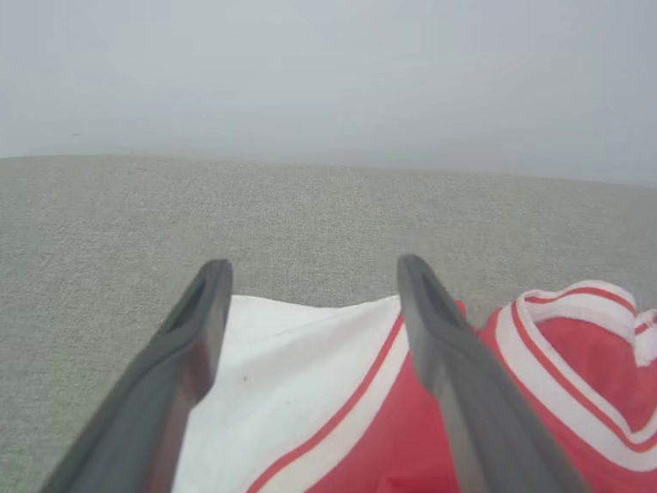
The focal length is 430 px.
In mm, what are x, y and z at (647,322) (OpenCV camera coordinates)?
(180, 43, 233)

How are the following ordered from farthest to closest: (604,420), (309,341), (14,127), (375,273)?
(14,127)
(375,273)
(309,341)
(604,420)

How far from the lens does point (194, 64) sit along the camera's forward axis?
477 millimetres

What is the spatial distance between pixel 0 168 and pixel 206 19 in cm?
24.8

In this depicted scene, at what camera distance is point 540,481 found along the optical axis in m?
0.056

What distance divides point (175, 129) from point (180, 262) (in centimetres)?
32.1

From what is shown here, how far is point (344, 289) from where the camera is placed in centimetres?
25.2

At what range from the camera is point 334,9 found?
0.437 metres

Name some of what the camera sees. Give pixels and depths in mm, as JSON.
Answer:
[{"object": "garment", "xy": [561, 391], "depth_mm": 165}]

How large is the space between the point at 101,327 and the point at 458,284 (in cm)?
20.4

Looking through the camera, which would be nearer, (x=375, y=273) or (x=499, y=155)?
(x=375, y=273)

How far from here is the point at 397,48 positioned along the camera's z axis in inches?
18.16

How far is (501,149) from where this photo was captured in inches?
21.16

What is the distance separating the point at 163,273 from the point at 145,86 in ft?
1.097

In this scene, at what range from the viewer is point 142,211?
31.0 centimetres

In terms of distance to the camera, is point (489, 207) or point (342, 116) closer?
point (489, 207)

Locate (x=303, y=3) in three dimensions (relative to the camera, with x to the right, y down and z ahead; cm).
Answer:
(-2.6, -25.3, 43.4)

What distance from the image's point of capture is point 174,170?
375mm
